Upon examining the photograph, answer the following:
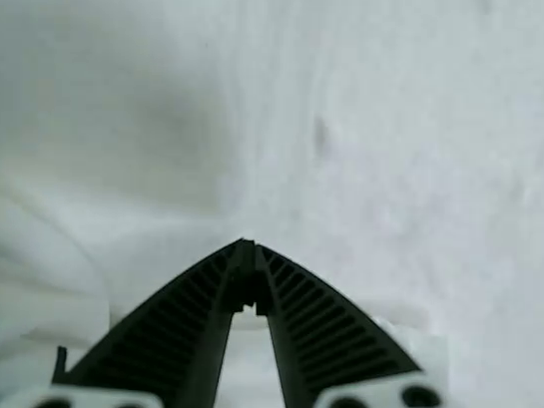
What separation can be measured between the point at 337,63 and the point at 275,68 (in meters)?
0.016

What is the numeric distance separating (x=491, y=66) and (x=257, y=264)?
0.080m

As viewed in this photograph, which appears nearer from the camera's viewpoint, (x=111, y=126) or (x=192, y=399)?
(x=192, y=399)

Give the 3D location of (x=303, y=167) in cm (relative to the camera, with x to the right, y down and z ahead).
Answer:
(0.9, -1.1, 12.8)

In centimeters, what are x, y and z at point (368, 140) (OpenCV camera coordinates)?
(2.7, -1.8, 12.4)

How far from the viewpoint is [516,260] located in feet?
0.474

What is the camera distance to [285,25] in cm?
10.9

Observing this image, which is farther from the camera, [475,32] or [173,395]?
[475,32]

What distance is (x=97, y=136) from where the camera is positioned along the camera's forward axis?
122mm

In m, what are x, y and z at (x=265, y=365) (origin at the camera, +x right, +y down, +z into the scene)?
(-0.002, 0.054, 0.154)

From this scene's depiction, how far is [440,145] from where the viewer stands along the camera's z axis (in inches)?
4.92

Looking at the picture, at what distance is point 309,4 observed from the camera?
10.7cm

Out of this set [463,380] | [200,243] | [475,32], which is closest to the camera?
[475,32]

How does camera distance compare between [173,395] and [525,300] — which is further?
[525,300]

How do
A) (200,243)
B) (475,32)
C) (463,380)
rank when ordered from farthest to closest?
(463,380)
(200,243)
(475,32)

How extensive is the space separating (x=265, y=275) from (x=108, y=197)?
0.173ft

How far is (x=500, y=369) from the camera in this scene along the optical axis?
0.169 meters

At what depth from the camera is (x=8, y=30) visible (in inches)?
4.30

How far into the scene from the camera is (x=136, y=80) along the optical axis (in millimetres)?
115

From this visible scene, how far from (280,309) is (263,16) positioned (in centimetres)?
7.0

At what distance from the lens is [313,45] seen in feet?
0.366

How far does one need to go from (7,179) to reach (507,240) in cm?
14.7

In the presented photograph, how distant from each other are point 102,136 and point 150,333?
57 millimetres
